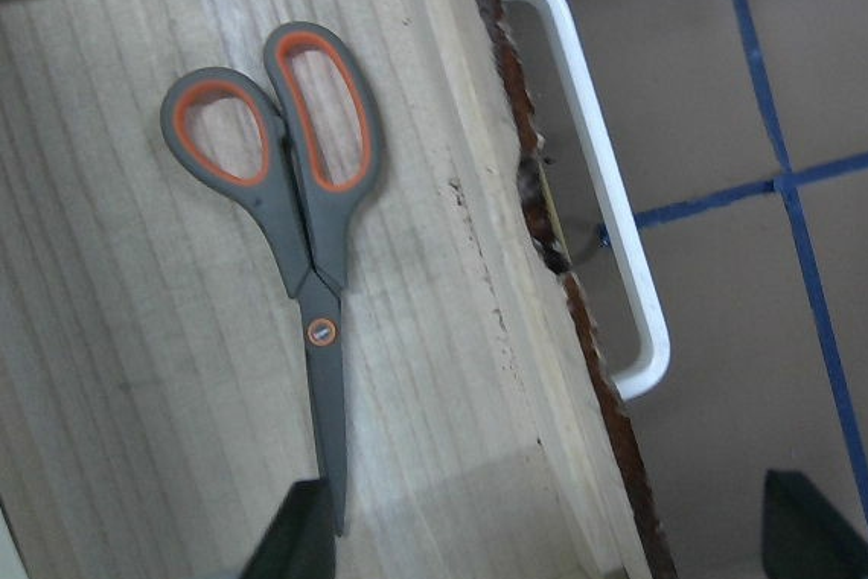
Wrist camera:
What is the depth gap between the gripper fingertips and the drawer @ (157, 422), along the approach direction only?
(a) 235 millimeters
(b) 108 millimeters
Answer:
b
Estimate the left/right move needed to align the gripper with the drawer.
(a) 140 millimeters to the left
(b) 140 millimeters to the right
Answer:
a
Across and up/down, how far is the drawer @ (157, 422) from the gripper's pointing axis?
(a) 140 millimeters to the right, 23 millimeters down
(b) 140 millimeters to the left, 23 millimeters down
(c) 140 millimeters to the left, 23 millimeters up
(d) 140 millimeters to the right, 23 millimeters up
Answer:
b
